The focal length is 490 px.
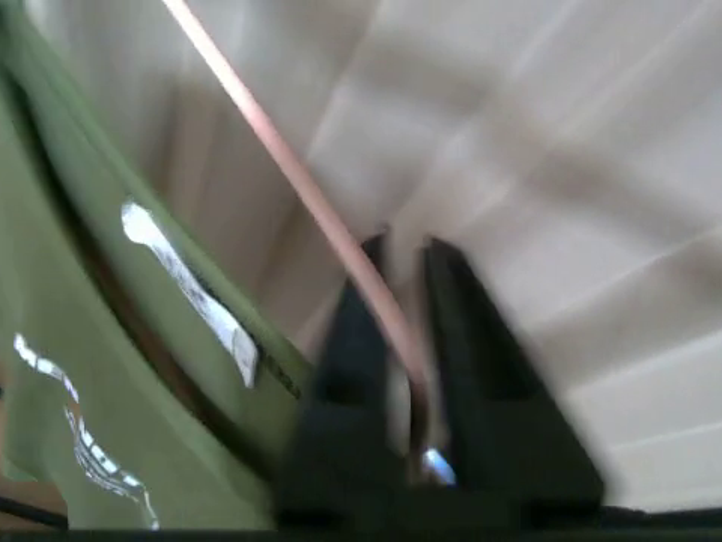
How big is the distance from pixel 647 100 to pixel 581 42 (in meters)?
0.073

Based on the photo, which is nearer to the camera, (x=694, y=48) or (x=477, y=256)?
(x=694, y=48)

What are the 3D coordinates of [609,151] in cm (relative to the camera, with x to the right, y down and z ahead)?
(21.5, -10.3, 41.5)

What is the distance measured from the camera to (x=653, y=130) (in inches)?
15.21

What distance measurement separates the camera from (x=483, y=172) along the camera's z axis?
18.45 inches

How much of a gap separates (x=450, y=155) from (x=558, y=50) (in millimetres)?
136

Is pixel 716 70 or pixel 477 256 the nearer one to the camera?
pixel 716 70

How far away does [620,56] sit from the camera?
342mm

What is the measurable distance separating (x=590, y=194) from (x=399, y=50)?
0.231 meters

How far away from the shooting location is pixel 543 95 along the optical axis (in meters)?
0.384

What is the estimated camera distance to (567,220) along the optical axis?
49.9 centimetres

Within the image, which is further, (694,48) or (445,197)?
(445,197)

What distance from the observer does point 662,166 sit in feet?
1.366

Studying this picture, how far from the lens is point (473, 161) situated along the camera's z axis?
18.14 inches

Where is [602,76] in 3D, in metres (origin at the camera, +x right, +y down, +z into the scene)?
(0.180, -0.145, 0.358)

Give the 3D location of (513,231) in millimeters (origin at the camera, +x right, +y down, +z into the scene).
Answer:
(167, -44, 531)

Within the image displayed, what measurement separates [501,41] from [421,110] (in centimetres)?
9.0

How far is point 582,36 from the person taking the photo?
0.339 meters

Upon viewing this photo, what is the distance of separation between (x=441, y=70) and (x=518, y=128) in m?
0.086

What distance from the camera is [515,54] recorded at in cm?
36.2
